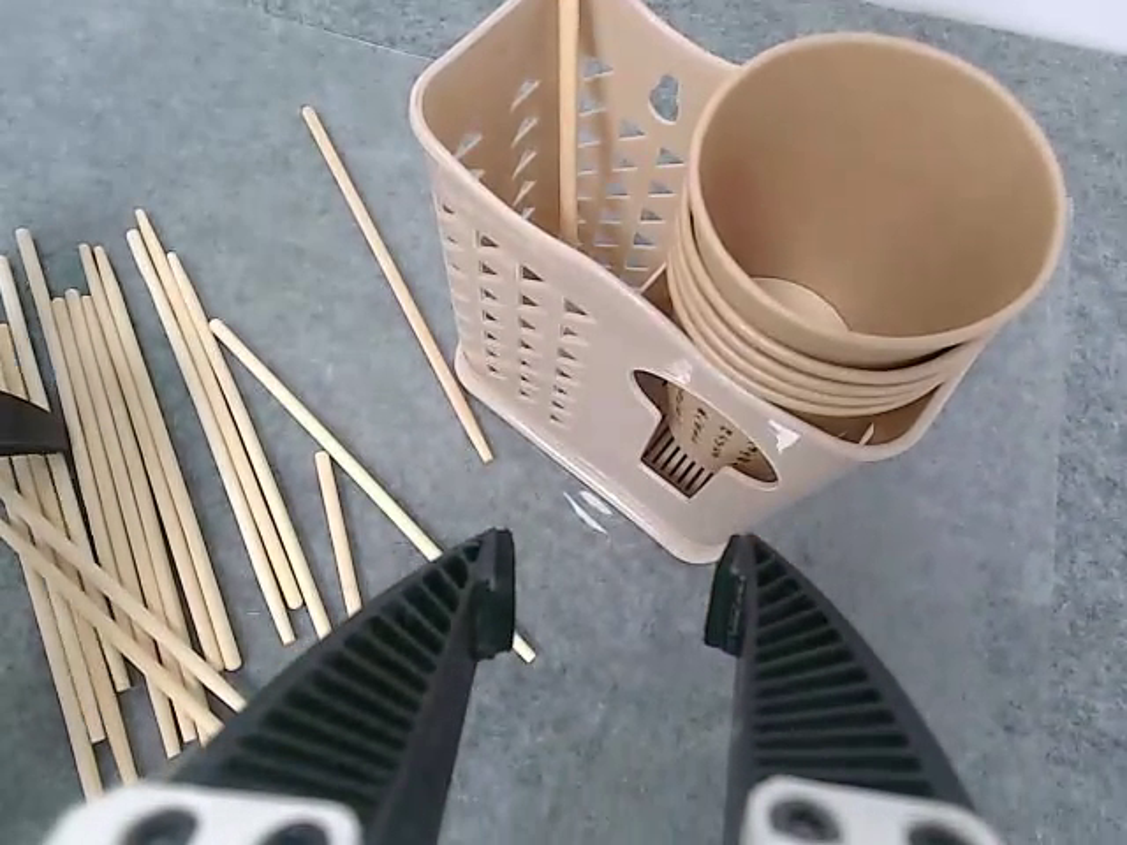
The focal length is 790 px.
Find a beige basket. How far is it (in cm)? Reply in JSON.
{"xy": [573, 351], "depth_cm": 23.5}
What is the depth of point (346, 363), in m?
0.345
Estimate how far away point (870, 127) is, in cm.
18.3
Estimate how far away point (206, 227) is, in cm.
36.1
